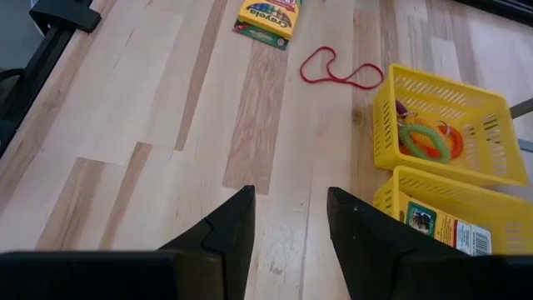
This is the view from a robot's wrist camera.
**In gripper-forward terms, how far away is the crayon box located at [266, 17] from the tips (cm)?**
Around 28.2 cm forward.

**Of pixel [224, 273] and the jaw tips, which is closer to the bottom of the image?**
Pixel [224, 273] is closer to the bottom edge than the jaw tips.

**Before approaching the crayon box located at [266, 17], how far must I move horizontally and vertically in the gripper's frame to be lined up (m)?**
It's 0.011 m left and 0.094 m up in the gripper's frame.

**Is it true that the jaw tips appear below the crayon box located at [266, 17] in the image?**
Yes.

